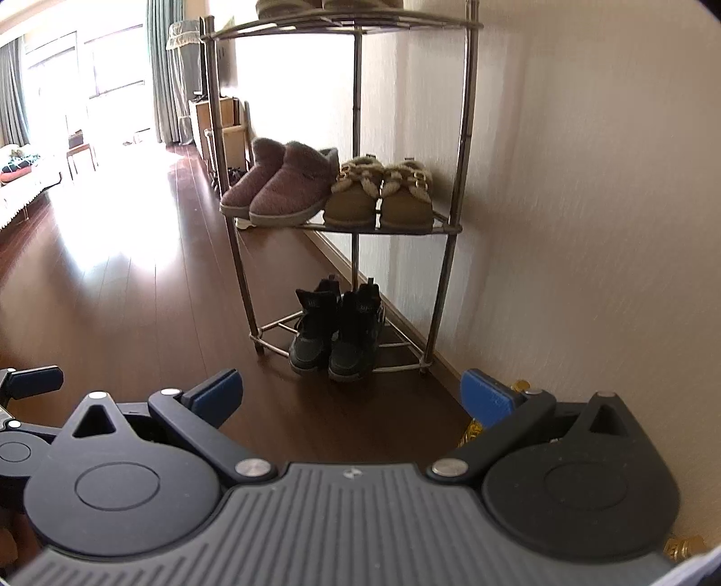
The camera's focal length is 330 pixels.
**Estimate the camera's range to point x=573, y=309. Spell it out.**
Forty-five centimetres

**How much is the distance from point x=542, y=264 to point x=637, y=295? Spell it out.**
Eighteen centimetres

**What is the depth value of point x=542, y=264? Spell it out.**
Fifty centimetres

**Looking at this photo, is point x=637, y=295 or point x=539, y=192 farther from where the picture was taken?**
Point x=539, y=192

